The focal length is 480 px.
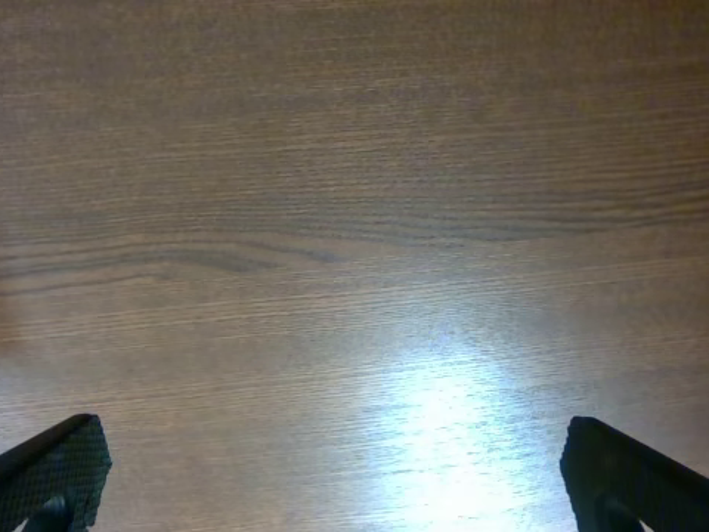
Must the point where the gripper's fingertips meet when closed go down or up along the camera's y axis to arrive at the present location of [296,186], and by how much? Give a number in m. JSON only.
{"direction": "up", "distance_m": 0.079}

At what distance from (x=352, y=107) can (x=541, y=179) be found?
0.397 feet

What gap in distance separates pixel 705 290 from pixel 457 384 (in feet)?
0.583

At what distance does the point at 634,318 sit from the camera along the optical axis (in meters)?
0.326

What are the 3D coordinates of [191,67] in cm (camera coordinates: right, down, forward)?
(-8.5, -10.3, 24.4)

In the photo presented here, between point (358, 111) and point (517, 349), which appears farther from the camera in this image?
point (517, 349)

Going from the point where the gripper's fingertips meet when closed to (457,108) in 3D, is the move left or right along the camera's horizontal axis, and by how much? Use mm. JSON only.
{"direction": "right", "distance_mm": 62}

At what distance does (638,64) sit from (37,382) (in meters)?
0.397

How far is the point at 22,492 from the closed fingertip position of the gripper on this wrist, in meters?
0.051

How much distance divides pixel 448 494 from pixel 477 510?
0.028 meters

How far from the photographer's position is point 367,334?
298 millimetres

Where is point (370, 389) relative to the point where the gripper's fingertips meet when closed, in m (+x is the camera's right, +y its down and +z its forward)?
(0.015, 0.045, 0.214)

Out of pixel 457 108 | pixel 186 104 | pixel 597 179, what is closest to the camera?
pixel 186 104

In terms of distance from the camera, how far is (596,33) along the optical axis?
0.895 feet

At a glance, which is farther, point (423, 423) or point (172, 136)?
point (423, 423)

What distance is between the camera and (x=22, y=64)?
231mm

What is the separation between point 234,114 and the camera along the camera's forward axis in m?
0.253

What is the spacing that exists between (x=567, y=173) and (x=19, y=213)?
1.025 ft

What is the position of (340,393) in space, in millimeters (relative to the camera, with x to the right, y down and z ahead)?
(-9, 82, 307)

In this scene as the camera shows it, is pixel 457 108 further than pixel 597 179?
No

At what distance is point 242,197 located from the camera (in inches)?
10.44

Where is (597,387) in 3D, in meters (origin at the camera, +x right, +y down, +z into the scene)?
(0.166, 0.084, 0.336)

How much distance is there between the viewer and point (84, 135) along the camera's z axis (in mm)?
244

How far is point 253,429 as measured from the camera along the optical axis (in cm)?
30.4

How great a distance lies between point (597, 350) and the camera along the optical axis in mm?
328

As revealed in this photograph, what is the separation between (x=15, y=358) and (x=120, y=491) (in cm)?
10.8

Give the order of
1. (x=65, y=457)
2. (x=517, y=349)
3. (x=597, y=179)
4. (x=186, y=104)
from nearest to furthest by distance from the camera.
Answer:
(x=65, y=457)
(x=186, y=104)
(x=597, y=179)
(x=517, y=349)
